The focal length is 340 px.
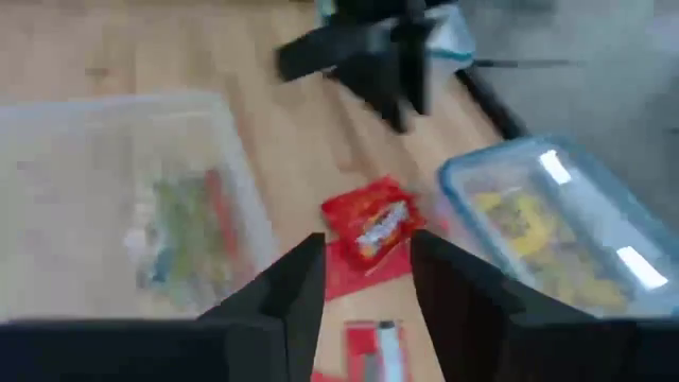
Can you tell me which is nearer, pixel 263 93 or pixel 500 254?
pixel 500 254

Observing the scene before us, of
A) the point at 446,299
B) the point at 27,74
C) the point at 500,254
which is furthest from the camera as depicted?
the point at 27,74

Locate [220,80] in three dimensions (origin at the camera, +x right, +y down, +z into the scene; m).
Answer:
(-0.133, -0.125, 0.382)

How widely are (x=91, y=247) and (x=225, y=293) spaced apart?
4.10 inches

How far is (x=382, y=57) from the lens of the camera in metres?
0.24

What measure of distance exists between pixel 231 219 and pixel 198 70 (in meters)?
0.20

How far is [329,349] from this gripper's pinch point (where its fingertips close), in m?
0.17

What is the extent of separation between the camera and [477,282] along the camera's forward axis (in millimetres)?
71

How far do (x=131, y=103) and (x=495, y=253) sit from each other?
35.3 cm

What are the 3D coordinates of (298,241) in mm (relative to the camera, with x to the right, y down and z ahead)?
(-34, 41, 288)

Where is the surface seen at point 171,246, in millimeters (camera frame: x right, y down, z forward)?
(-129, 41, 262)

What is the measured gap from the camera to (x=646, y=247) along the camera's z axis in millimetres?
276

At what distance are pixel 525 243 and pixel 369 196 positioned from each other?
13.2 centimetres

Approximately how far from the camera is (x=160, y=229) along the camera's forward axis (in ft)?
0.88

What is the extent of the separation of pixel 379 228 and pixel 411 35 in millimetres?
155

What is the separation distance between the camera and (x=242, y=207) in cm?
29.5

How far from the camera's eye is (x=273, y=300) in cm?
6.3

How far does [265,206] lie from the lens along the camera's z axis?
0.30 meters

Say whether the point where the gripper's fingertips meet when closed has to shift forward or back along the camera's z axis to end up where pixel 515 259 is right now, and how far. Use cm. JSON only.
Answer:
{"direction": "forward", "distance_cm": 12.1}

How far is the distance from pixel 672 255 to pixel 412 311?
0.697ft

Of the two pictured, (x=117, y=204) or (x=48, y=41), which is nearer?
(x=117, y=204)

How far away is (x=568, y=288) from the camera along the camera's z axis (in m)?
0.24

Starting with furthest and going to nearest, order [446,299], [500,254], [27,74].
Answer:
[27,74] > [500,254] > [446,299]

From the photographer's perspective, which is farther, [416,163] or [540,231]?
[416,163]

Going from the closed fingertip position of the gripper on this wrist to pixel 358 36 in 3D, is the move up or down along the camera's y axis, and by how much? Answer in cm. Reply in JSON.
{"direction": "up", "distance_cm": 10.9}

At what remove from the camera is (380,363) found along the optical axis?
9.62 inches

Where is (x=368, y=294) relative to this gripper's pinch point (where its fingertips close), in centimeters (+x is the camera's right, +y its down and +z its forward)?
(1.3, 6.3, 16.5)
